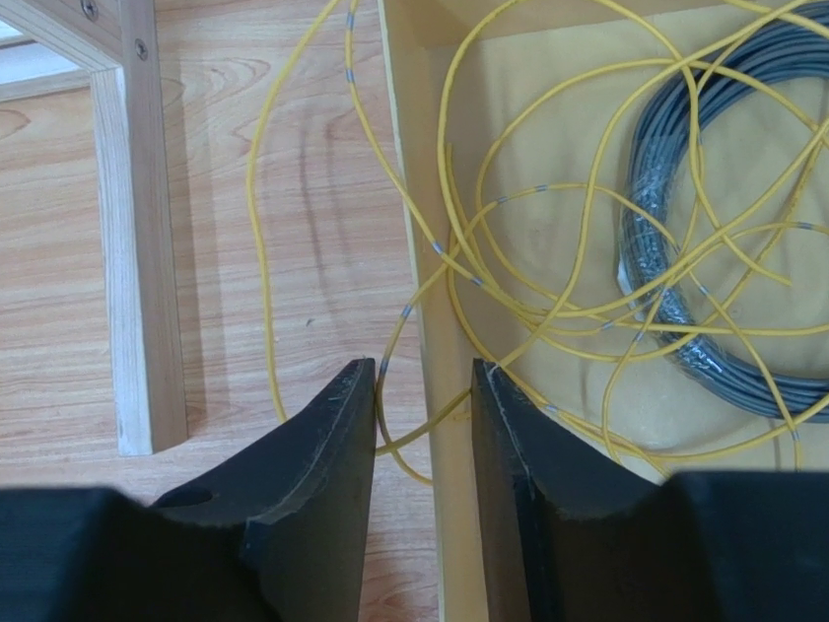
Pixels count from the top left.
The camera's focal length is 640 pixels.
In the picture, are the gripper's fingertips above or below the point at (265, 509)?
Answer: above
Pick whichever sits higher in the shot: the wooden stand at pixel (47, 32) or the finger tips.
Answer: the wooden stand at pixel (47, 32)
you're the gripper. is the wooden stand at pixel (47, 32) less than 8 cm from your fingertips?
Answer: nope
